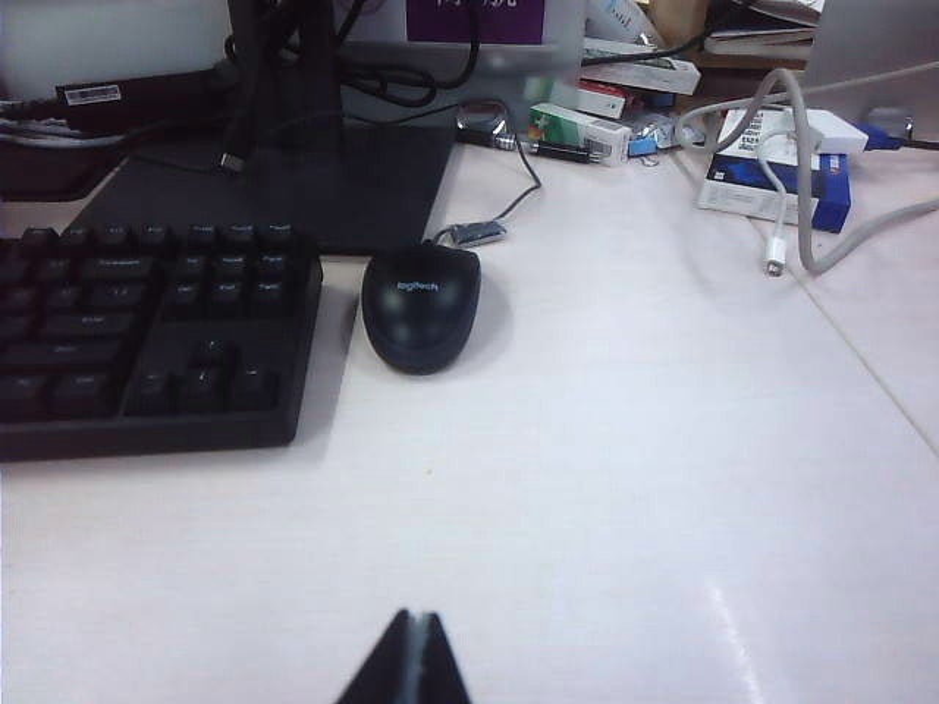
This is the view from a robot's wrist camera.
<question>gripper aperture needed for the black mouse at (418, 289)? No need to be exact. Say it as you would aloud.</question>
<answer>six centimetres</answer>
